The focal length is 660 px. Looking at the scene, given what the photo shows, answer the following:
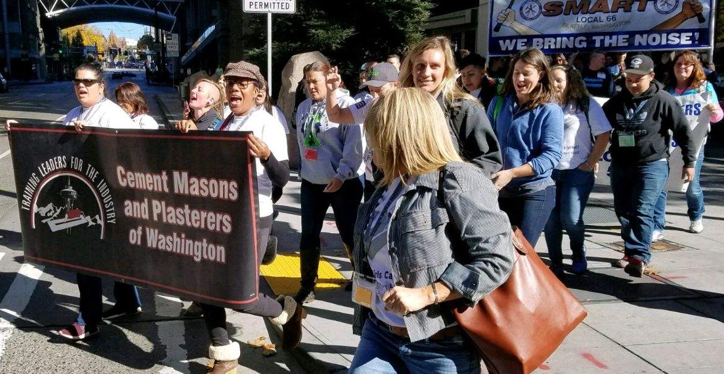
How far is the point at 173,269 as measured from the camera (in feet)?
12.3

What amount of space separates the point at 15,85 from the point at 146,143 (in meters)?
63.0

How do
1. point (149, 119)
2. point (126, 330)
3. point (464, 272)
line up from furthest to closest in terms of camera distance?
point (149, 119) → point (126, 330) → point (464, 272)

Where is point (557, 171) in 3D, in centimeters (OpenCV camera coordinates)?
(164, -13, 552)

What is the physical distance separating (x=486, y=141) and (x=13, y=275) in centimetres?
462

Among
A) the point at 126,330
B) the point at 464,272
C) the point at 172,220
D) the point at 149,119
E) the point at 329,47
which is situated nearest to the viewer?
the point at 464,272

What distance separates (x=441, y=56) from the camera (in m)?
3.21

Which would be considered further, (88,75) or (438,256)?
(88,75)

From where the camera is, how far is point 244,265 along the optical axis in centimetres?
346

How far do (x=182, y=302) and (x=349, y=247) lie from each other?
55.1 inches

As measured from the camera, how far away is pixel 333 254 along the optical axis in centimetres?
644

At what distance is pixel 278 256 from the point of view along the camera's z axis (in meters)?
6.40

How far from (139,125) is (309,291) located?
192 centimetres

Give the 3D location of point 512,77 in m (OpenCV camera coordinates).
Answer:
(0.95, -0.69, 4.16)

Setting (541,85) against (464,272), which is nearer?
(464,272)

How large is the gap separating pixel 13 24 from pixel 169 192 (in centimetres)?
8166

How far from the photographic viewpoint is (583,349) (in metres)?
4.00

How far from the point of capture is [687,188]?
6844 mm

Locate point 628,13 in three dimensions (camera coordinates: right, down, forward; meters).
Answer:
(3.49, -2.27, 8.61)

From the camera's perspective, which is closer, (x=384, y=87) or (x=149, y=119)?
(x=384, y=87)

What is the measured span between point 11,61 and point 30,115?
56189 millimetres

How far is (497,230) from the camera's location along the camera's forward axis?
203 cm

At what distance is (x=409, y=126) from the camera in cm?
210
